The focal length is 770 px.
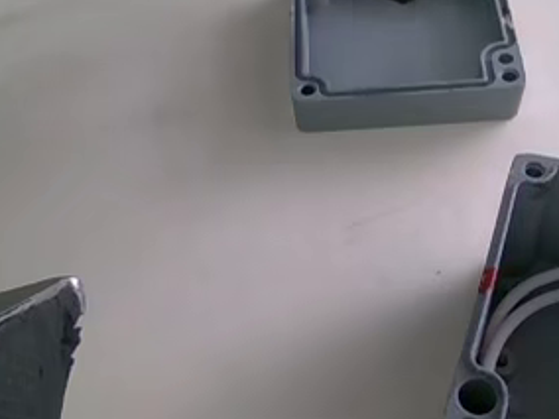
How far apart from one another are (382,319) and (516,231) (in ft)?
0.141

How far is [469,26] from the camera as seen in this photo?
0.259 m

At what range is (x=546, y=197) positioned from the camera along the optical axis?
18.0cm

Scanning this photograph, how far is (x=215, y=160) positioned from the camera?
0.804ft

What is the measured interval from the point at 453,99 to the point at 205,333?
102 millimetres

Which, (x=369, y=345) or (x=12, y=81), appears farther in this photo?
(x=12, y=81)

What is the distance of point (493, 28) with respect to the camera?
255 mm

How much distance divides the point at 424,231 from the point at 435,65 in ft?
0.204

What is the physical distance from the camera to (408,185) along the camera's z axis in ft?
0.756

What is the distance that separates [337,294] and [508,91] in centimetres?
8.1

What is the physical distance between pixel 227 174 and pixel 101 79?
6.7 centimetres

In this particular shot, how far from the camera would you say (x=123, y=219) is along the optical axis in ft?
0.777

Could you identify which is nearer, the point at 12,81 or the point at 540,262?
the point at 540,262

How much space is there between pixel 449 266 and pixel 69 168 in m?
0.126

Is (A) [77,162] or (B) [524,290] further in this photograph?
(A) [77,162]

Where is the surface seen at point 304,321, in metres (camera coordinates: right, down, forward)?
(0.007, 0.030, 0.207)

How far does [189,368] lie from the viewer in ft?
0.663

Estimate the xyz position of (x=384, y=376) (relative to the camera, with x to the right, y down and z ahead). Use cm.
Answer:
(2.7, 4.3, 19.3)

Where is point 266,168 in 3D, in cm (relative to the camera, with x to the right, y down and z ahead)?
(-0.4, -1.3, 24.1)

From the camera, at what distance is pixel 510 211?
17.4 cm

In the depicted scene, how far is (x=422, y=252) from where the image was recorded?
216mm
